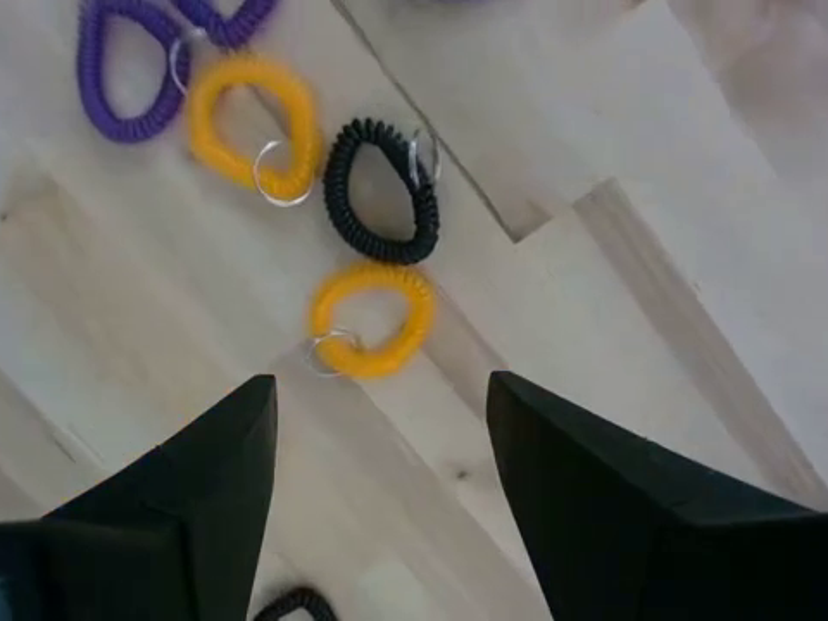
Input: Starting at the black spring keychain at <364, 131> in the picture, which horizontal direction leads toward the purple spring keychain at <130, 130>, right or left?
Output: left
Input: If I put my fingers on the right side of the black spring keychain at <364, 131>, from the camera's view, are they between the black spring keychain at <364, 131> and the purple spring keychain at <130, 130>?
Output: no
